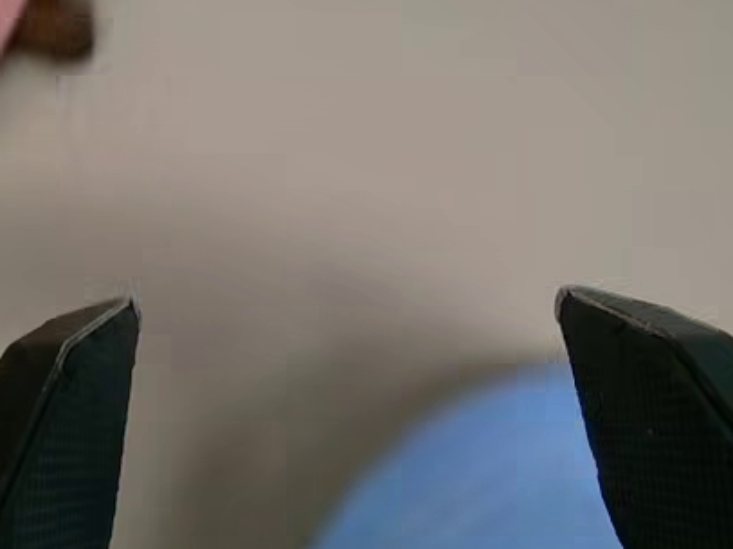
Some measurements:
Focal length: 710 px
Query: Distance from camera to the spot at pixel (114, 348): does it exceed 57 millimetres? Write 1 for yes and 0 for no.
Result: 1
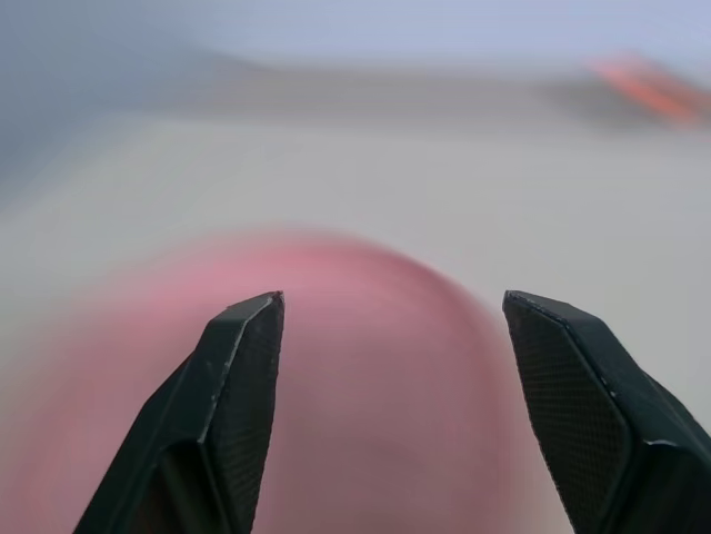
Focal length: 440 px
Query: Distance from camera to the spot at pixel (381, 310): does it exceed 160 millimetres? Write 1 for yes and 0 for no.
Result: 1
